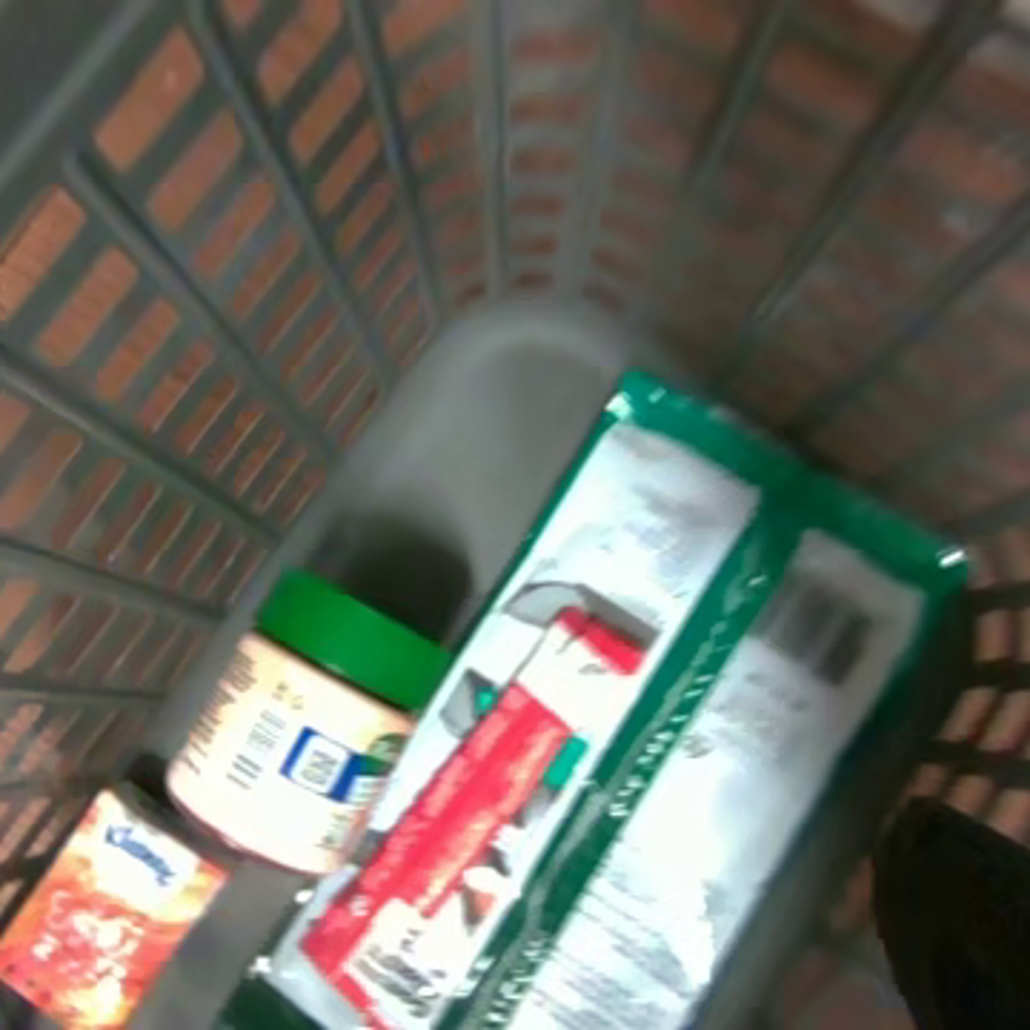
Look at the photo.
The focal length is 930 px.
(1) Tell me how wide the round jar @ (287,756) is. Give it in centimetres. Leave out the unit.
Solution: 6
